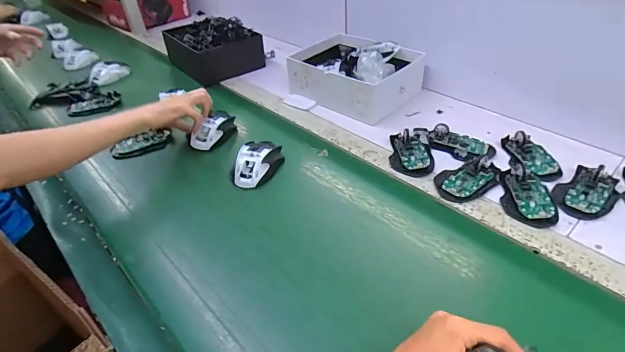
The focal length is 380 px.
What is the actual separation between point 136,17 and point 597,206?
133.2cm

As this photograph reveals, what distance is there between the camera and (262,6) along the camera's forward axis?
1.102m

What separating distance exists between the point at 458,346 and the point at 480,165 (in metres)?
0.368

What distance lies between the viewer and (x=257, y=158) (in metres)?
0.646

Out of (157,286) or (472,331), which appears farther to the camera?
(157,286)

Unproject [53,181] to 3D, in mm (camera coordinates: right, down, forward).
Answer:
(-437, 10, 642)

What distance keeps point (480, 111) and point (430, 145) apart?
175 millimetres

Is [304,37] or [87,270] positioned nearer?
[87,270]

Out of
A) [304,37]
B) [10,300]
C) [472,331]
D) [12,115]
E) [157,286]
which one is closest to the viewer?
[472,331]

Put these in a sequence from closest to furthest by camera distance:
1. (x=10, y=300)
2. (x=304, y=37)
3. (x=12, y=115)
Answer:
(x=10, y=300), (x=12, y=115), (x=304, y=37)

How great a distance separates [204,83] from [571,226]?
798 millimetres

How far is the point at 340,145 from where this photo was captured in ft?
2.353

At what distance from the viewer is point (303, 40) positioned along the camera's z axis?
1.130 meters

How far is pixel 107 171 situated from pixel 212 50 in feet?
1.233

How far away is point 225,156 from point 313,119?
199 mm

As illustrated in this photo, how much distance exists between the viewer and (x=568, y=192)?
22.44 inches

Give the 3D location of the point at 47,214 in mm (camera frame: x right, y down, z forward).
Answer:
(-416, 60, 597)

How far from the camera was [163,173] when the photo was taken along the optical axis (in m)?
0.700

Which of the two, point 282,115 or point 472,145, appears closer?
point 472,145

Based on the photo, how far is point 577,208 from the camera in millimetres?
542

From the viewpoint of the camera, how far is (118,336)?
1.427 ft

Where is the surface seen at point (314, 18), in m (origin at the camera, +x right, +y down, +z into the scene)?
(0.005, -0.460, 1.111)

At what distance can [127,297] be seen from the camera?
485 millimetres
